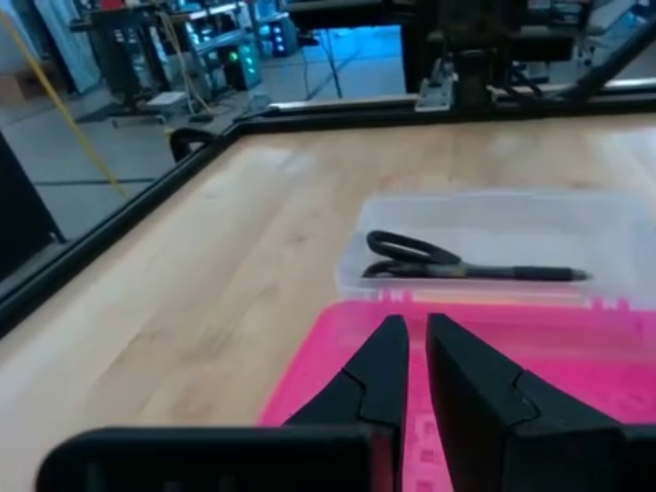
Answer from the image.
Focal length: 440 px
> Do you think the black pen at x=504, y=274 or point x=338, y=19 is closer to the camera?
In the comparison between the black pen at x=504, y=274 and point x=338, y=19, the closer to the camera is the black pen at x=504, y=274.
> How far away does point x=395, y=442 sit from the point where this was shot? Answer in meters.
The distance from the camera to point x=395, y=442 is 0.059 meters.
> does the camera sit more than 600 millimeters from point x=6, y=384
No.
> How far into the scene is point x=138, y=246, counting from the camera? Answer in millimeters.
Measured from the camera, point x=138, y=246 is 469 millimeters away.
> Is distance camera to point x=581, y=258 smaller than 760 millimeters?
Yes.
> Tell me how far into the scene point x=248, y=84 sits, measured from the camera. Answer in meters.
In camera coordinates, point x=248, y=84 has a depth of 4.336 meters.
